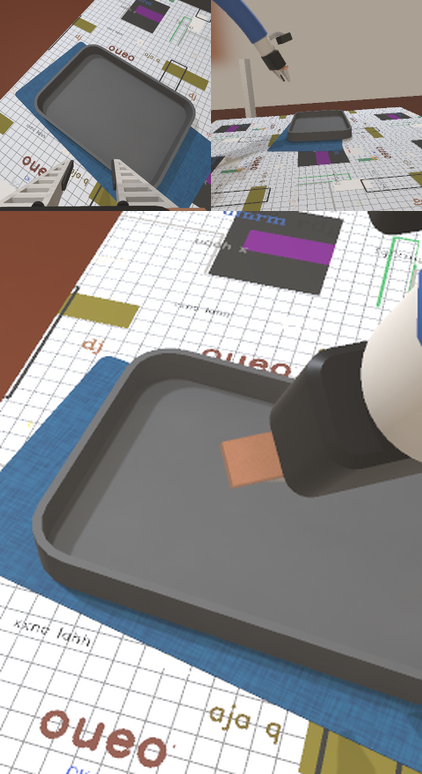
### In the actual world, the tray at (x=117, y=112) is how far from the surface at (x=210, y=134) in meters? Just the number.
0.194

### I want to know how far the surface at (x=159, y=170) is from the camera. Measure in meters. Just the number.
0.257

### what depth is the tray at (x=117, y=112) at
Measure in meters. Just the number.
0.302

